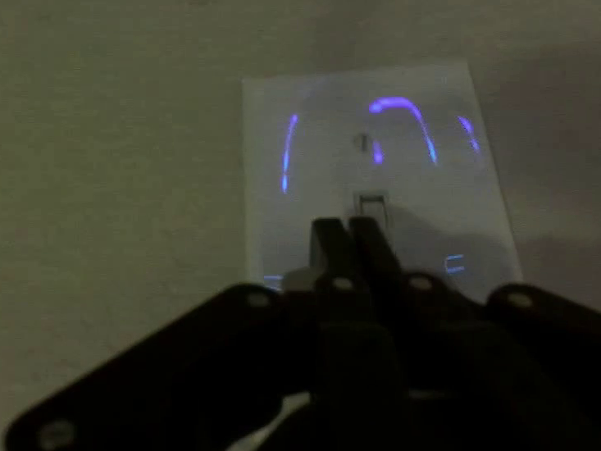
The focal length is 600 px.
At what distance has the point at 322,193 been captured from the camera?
0.692 feet

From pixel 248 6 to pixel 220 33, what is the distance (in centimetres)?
1.5

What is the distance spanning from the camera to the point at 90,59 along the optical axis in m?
0.227

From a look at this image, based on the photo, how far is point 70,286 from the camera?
0.667ft

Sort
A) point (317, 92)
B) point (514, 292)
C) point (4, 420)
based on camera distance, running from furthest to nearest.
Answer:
point (317, 92), point (4, 420), point (514, 292)

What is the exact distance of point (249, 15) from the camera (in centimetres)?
23.1

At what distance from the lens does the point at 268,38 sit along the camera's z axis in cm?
22.8

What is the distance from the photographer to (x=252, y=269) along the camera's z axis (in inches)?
8.05

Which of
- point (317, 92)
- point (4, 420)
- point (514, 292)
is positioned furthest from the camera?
point (317, 92)

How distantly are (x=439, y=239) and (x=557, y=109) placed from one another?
0.064 m

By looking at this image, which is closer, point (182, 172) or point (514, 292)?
point (514, 292)

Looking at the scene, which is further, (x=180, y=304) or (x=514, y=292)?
(x=180, y=304)

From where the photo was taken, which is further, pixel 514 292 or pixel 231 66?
pixel 231 66

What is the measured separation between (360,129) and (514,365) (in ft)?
0.432

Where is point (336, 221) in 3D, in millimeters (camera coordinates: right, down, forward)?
(9, -1, 166)

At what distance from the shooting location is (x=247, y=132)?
0.218 meters

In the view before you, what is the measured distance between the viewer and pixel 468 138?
216 mm

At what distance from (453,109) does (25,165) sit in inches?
6.20

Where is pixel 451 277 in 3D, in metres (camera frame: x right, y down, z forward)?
(0.049, 0.017, 0.203)

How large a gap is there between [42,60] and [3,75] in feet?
0.054

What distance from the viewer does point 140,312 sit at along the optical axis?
0.201 metres

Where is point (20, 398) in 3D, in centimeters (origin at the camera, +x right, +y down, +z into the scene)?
(-9.3, 5.8, 19.4)

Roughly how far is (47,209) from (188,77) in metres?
0.072
